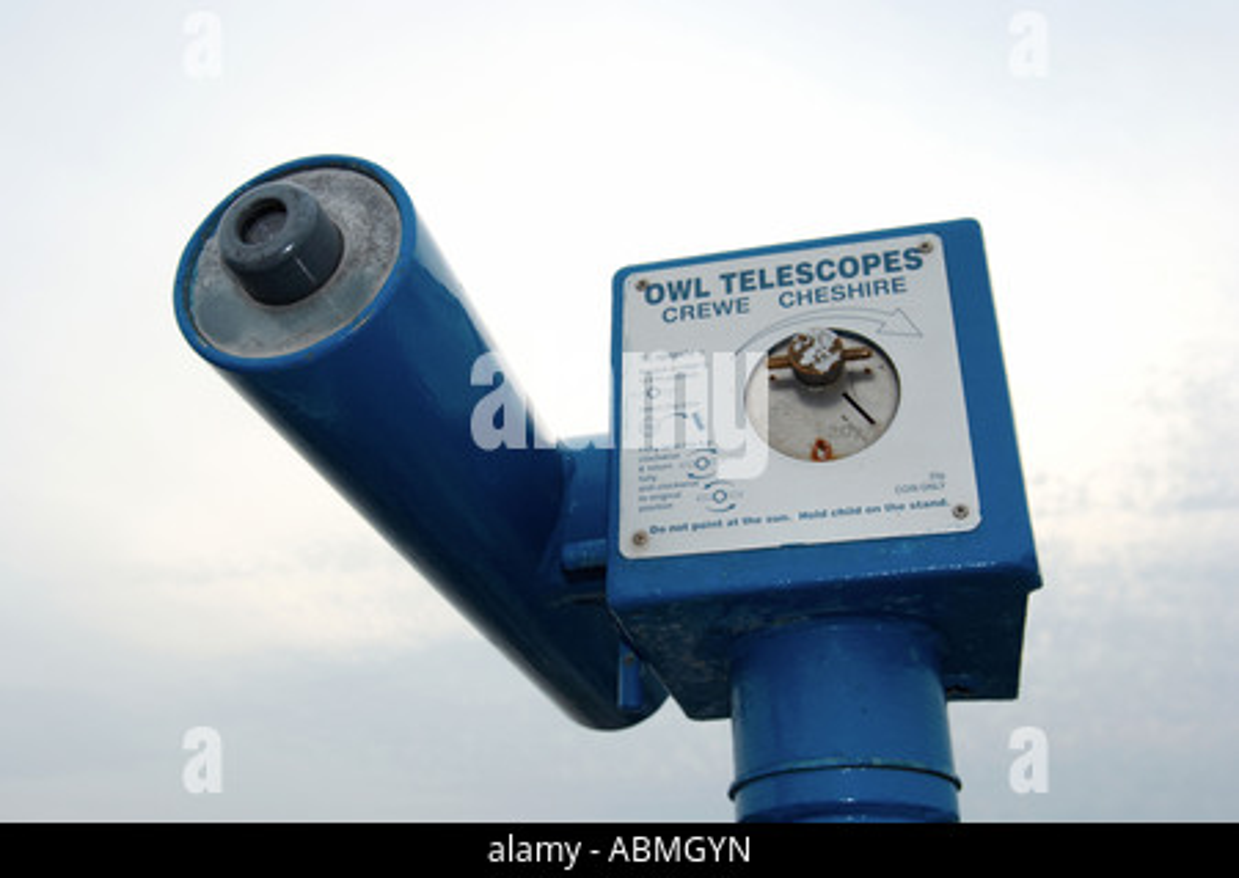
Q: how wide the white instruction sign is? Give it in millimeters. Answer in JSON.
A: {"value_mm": 195}
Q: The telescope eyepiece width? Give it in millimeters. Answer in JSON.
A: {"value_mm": 63}
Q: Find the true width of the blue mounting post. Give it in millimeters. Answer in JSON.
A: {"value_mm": 113}
